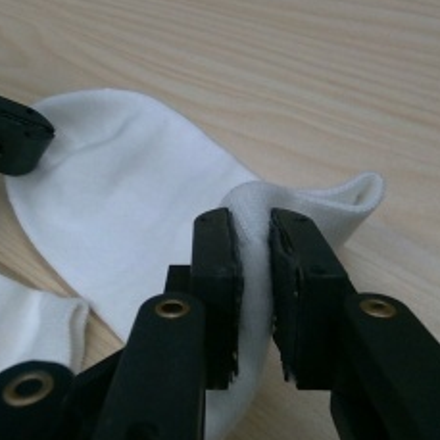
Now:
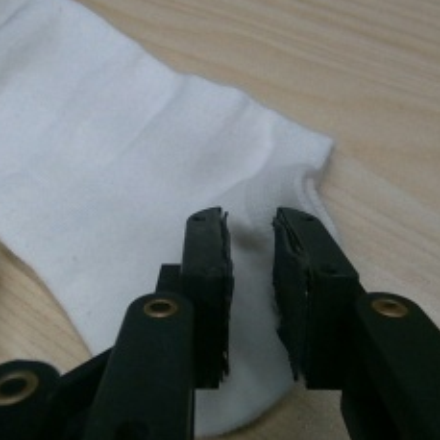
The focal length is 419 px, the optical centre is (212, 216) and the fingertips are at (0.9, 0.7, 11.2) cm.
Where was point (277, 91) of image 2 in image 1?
[315, 164]
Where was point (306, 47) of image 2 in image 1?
[338, 124]
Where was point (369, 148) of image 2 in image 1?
[397, 214]
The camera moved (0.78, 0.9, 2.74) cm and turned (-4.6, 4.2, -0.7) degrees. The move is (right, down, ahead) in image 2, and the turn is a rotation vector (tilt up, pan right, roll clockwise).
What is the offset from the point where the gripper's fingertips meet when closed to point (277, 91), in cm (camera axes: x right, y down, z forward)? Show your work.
In image 1: (315, 164)
Lens distortion: small
With the camera's turn undone = (315, 164) rotated by (4.6, -4.2, 0.7) degrees = (285, 132)
Parallax in y = 132 - 91 = 41 px
Pixels from centre = 132 - 216 = -84 px
Depth = (focal length × move down - pixels from centre × move ahead) / parallax = (419 × 0.9 - (-84) × 2.74) / 41 = (377.1 - (-230.16)) / 41 = 607.26 / 41 = 14.8 cm
Right of the camera = (x - centre x) × depth / focal length = (277 - 212) × 14.8 / 419 = 2.3 cm
Down from the camera = (y - centre y) × depth / focal length = (91 - 216) × 14.8 / 419 = -4.4 cm
Offset = (right, down, depth) - fingertips = (2.3, -4.4, 14.8) - (0.9, 0.7, 11.2) = (1.4, -5.1, 3.6) cm
If I closed now, would that point be between the fingertips? no
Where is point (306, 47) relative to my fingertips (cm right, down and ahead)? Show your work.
In image 1: (338, 124)
Lens distortion: small
With the camera's turn undone = (338, 124) rotated by (4.6, -4.2, 0.7) degrees = (309, 92)
Parallax in y = 92 - 47 = 45 px
Pixels from centre = 92 - 216 = -124 px
Depth = (focal length × move down - pixels from centre × move ahead) / parallax = (419 × 0.9 - (-124) × 2.74) / 45 = (377.1 - (-339.76)) / 45 = 716.86 / 45 = 15.9 cm
Right of the camera = (x - centre x) × depth / focal length = (306 - 212) × 15.9 / 419 = 3.6 cm
Down from the camera = (y - centre y) × depth / focal length = (47 - 216) × 15.9 / 419 = -6.4 cm
Offset = (right, down, depth) - fingertips = (3.6, -6.4, 15.9) - (0.9, 0.7, 11.2) = (2.7, -7.1, 4.7) cm
If I closed now, would that point be between the fingertips? no
